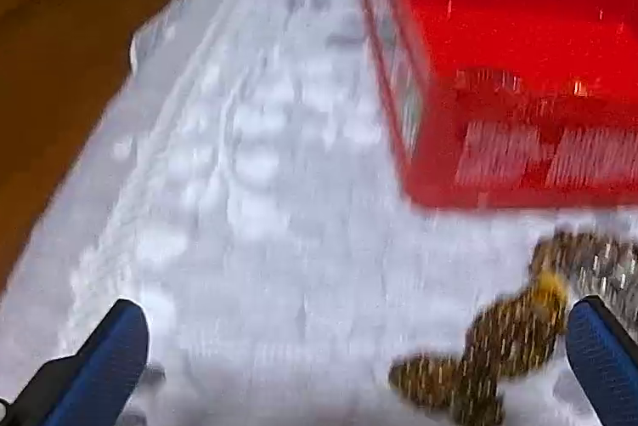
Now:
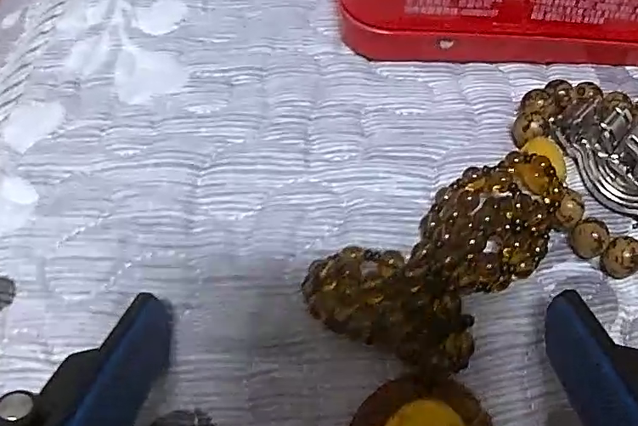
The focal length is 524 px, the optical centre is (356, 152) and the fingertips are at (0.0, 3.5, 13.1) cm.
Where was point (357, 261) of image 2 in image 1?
[423, 359]
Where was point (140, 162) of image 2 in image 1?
[258, 286]
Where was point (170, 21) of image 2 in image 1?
[267, 170]
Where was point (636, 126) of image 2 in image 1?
[621, 259]
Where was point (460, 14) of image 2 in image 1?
[494, 179]
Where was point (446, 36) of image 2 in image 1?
[483, 193]
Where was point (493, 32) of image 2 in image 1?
[517, 189]
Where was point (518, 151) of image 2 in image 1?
[533, 282]
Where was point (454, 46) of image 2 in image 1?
[489, 200]
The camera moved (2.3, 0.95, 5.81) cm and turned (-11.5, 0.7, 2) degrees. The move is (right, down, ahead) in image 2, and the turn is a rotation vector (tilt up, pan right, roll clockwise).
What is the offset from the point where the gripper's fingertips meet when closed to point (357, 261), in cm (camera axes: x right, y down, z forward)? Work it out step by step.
Same point in image 1: (423, 359)
Lens distortion: too large to triangulate
Estimated depth ≈ 11.5 cm
Right of the camera = (x - centre x) * depth / focal length = (357 - 356) * 11.5 / 524 = 0.0 cm
Down from the camera = (y - centre y) * depth / focal length = (261 - 152) * 11.5 / 524 = 2.4 cm
From the fingertips = (right, down, depth) - fingertips = (0.0, 2.4, 11.5) - (0.0, 3.5, 13.1) = (0.0, -1.1, -1.6) cm
Is that point where the fingertips would close? maybe
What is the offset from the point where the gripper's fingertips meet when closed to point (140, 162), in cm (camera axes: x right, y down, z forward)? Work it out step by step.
Same point in image 1: (258, 286)
Lens distortion: too large to triangulate
Estimated depth ≈ 14.0 cm
Right of the camera ≈ -6.2 cm
Down from the camera ≈ 0.3 cm
From the fingertips = (right, down, depth) - fingertips = (-6.2, 0.3, 14.0) - (0.0, 3.5, 13.1) = (-6.2, -3.2, 0.9) cm
Is that point where the fingertips would close? no
